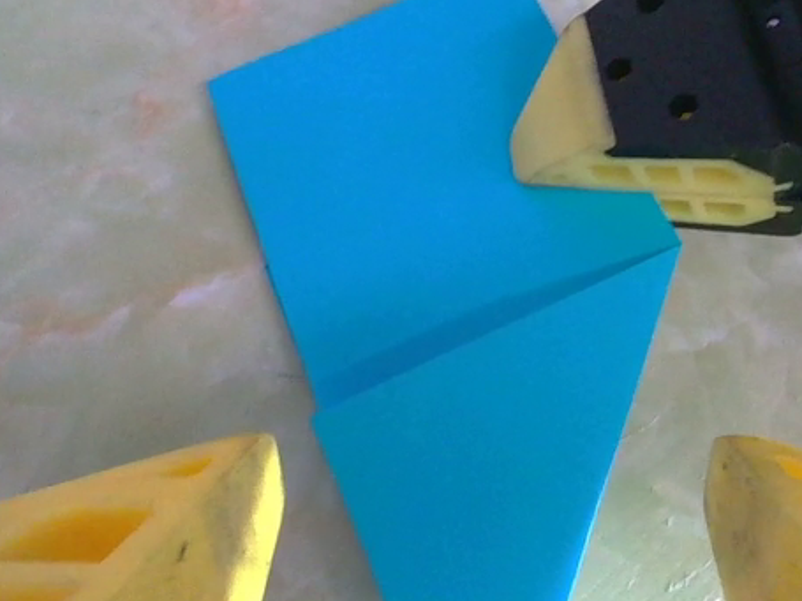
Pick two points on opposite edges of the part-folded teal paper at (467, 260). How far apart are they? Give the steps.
Physical size: about 15.6 cm
Edges: (371, 14), (581, 549)
Apparent size = sqrt((581 - 371)^2 + (549 - 14)^2) = 575 px
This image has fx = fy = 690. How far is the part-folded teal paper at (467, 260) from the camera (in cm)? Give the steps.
Depth = focal length * physical size / apparent size = 690 * 15.6 / 575 = 18.7 cm
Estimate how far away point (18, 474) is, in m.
0.154
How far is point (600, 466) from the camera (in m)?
0.151
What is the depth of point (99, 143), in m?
0.191
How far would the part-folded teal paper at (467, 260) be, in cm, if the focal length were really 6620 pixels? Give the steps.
Depth = focal length * physical size / apparent size = 6620 * 15.6 / 575 = 179.6 cm
